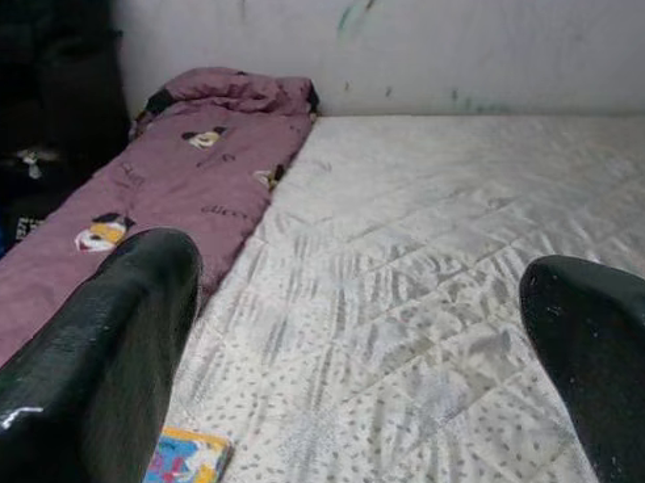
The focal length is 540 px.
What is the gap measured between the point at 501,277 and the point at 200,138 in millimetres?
823

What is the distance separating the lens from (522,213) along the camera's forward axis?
0.968 m

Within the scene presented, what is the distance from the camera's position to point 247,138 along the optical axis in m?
1.288

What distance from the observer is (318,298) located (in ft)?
2.578

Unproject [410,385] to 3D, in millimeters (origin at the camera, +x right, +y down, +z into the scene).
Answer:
(103, 169, 630)

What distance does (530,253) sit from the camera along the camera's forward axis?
0.851m

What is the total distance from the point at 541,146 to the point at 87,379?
51.95 inches

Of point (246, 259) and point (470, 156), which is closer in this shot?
point (246, 259)

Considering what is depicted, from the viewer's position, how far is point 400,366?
0.657 m

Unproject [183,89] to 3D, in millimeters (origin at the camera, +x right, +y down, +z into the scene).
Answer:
(-383, -417, 1468)

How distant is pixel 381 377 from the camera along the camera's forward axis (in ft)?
2.112

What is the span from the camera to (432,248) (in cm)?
88.4

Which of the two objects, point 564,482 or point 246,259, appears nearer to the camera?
point 564,482

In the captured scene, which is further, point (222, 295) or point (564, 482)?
point (222, 295)

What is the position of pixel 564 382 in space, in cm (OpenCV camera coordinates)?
(4.1, 2.4, 9.0)

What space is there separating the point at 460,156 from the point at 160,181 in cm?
65.9

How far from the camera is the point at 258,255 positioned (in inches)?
35.21

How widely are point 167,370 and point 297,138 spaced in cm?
124.7

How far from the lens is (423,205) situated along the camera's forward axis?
3.326ft

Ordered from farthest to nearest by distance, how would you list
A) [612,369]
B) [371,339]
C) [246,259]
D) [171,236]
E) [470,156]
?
[470,156] → [246,259] → [371,339] → [171,236] → [612,369]

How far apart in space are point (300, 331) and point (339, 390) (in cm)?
12.0

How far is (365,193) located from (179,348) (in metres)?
0.987

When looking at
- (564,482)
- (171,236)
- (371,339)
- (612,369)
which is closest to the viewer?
(612,369)
